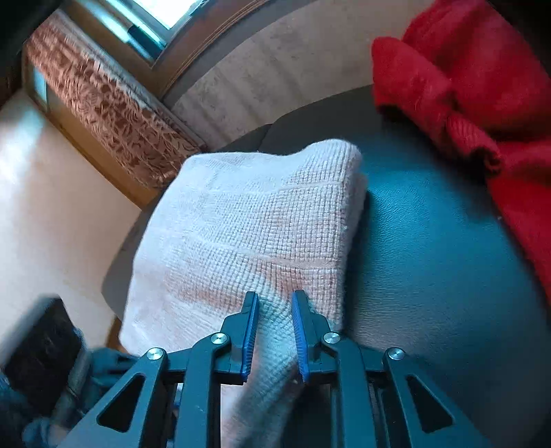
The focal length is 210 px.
**Question:** Please compute the straight-line distance between the surface at (429, 338) and the surface at (172, 164).
**Answer:** roughly 33.6 inches

**Question:** Please compute the straight-line distance between the surface at (220, 309) and the surface at (291, 223).
**Answer:** roughly 3.0 inches

**Question:** Please compute the straight-line distance between the surface at (103, 143) and the surface at (165, 97).
**Answer:** roughly 15.0 inches

**Question:** Does the camera see the surface at (172, 164) from a shorter distance than the surface at (112, 317)?
**Answer:** yep

**Question:** i need the depth for the surface at (220, 309)
**Answer:** Approximately 5.4 inches.

**Question:** The surface at (103, 143) and the surface at (291, 223): which is further from the camera?
**Answer:** the surface at (103, 143)

**Question:** Does the camera see the surface at (429, 338) at a greater distance than the surface at (165, 97)?
**Answer:** nope

